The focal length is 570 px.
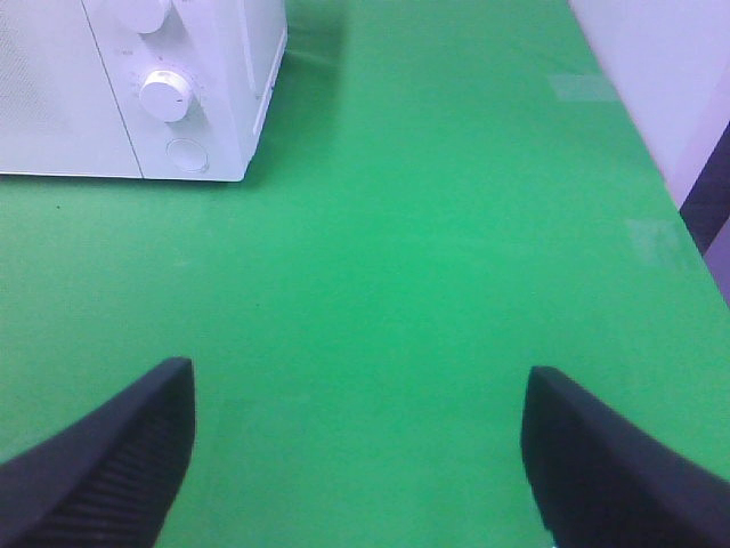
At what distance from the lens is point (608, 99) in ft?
2.092

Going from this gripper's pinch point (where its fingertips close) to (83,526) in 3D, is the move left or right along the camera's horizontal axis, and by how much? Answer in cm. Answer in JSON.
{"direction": "left", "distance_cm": 3.7}

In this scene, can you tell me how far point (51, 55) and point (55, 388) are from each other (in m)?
0.244

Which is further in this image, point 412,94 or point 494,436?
point 412,94

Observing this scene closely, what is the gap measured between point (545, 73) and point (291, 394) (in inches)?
19.40

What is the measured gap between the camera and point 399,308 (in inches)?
17.38

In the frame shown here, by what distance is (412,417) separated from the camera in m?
0.381

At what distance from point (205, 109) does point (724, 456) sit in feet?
1.453

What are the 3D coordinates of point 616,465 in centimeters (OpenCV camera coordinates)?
(3.8, 3.2, 8.7)

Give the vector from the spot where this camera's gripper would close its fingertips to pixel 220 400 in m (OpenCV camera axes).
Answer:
(-0.099, 0.069, 0.270)

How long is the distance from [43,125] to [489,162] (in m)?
0.398

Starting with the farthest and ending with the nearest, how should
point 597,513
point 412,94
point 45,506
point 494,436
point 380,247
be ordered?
point 412,94, point 380,247, point 494,436, point 597,513, point 45,506

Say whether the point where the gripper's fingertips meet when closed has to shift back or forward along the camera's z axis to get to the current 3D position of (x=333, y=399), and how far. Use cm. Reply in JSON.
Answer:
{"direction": "forward", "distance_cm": 26.9}

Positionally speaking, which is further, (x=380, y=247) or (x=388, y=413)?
(x=380, y=247)

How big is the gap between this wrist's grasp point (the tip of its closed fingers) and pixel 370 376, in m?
0.287

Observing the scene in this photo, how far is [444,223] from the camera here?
50.6cm

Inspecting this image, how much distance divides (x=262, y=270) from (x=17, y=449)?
203mm

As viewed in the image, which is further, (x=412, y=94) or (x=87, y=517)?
(x=412, y=94)

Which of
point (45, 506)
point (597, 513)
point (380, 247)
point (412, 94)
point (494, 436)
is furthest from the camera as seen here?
point (412, 94)

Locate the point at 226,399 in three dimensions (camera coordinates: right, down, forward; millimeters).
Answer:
(-95, 100, 391)

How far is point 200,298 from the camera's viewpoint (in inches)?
17.61

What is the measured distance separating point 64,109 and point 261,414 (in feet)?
0.969

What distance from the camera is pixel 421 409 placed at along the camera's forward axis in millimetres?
385

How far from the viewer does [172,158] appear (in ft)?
1.634

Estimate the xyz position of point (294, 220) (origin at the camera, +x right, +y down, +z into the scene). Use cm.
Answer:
(-6.3, -2.8, 50.5)

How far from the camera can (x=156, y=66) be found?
0.434 meters

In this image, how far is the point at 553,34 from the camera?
2.409 feet
